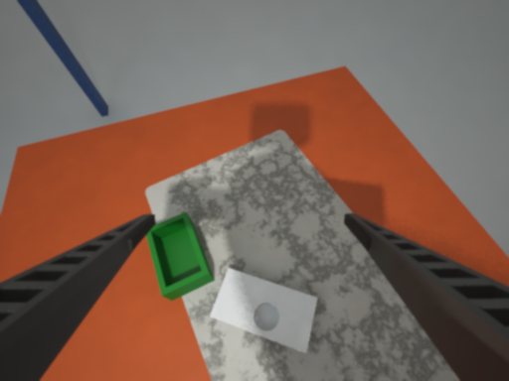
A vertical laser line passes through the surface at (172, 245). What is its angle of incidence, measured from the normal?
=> 0 degrees
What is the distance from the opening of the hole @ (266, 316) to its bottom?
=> 8 mm
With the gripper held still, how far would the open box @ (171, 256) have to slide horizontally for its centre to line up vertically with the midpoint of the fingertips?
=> 99 mm
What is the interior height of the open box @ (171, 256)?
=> 26 mm
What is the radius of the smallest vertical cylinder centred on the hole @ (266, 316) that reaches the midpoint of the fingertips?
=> 35 mm
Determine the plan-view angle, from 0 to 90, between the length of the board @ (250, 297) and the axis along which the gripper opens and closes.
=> 19 degrees
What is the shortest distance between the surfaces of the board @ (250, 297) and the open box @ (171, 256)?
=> 13 mm
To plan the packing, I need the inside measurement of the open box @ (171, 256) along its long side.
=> 69 mm
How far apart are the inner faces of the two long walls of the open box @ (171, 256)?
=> 39 mm
